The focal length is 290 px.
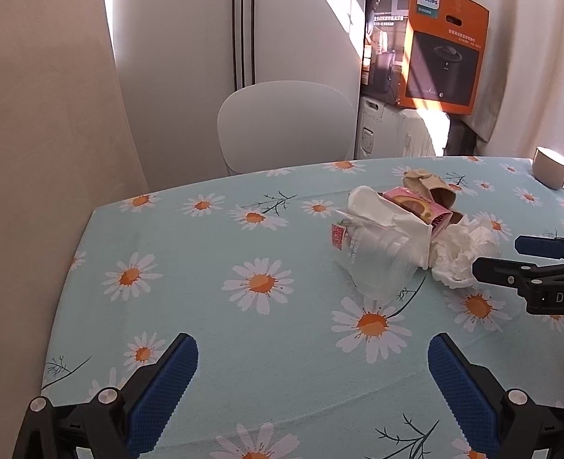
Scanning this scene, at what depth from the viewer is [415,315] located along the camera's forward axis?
8.12 inches

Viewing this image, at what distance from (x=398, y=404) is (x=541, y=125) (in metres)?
1.17

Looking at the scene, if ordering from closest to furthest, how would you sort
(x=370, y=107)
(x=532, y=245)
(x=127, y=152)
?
(x=532, y=245) → (x=127, y=152) → (x=370, y=107)

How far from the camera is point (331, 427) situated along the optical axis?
5.61 inches

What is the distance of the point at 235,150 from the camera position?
756 millimetres

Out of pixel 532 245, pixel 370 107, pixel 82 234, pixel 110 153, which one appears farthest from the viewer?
pixel 370 107

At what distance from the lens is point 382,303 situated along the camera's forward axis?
0.22 meters

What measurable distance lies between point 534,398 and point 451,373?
160 millimetres

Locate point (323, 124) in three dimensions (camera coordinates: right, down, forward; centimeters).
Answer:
(11.4, -30.6, 78.6)

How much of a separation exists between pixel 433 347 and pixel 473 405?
0.04 metres

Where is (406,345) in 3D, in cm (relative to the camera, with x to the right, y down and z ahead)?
(9.1, 8.5, 18.4)

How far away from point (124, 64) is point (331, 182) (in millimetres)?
953

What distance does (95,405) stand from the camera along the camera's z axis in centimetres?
5.8

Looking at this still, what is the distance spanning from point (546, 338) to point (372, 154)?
3.682 feet

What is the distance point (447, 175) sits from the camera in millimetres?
413

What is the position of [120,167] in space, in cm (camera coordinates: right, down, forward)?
(-33.7, -13.3, 52.1)

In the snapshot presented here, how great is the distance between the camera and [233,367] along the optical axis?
179mm

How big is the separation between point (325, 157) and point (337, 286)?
66.1 centimetres

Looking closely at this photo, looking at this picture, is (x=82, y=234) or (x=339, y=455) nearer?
(x=339, y=455)

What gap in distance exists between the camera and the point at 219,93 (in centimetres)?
99.4

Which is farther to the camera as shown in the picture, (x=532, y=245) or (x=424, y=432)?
(x=532, y=245)

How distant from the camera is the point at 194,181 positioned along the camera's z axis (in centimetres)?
117.2
